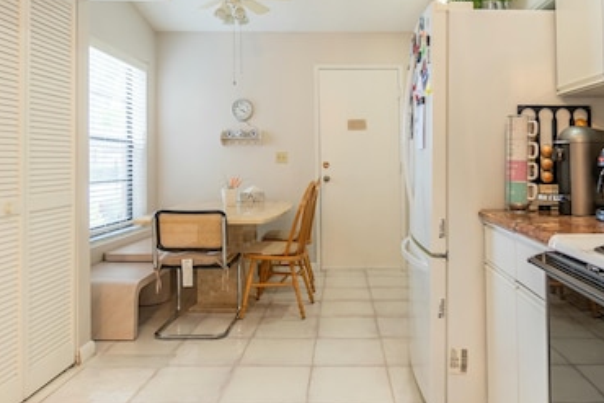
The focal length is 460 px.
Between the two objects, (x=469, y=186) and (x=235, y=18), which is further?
(x=235, y=18)

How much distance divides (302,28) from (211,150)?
1.55m

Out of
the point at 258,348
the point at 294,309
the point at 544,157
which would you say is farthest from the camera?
the point at 294,309

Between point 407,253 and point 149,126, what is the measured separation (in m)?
3.35

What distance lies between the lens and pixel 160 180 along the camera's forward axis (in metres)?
4.83

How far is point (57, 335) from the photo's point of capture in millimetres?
2417

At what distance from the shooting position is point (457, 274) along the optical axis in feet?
5.80

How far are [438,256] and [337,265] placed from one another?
9.95ft

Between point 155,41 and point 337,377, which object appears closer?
point 337,377

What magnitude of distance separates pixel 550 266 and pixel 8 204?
6.89ft

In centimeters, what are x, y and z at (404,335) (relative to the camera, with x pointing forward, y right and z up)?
(285, 65, -84)

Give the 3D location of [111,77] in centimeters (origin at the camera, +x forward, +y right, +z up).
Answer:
(400, -160, 106)

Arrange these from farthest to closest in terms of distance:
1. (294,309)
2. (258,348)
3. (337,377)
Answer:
(294,309) → (258,348) → (337,377)

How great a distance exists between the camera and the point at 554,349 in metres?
1.11

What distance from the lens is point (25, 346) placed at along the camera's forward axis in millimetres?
2163

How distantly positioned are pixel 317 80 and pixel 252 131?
0.85 meters

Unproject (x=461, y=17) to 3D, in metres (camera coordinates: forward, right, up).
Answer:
(1.72, 0.62, 0.72)

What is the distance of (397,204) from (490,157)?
2.95 m

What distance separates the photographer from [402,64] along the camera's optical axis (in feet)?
15.1

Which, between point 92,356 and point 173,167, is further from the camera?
point 173,167

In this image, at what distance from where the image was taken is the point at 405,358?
2.49 metres

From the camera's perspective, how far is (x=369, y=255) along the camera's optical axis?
4735mm

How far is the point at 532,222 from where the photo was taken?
54.9 inches
